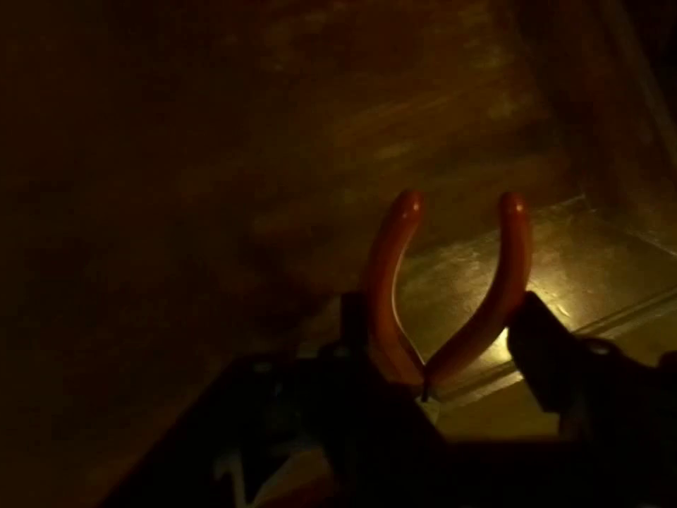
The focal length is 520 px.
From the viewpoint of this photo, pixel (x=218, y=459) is 0.09 m away.
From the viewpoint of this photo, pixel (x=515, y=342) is 0.16 m away.
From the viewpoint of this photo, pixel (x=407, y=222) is 0.15 m away.
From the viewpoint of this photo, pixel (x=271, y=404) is 0.11 m away.
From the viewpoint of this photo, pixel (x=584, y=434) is 0.10 m away.
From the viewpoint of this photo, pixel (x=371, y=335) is 0.16 m away.
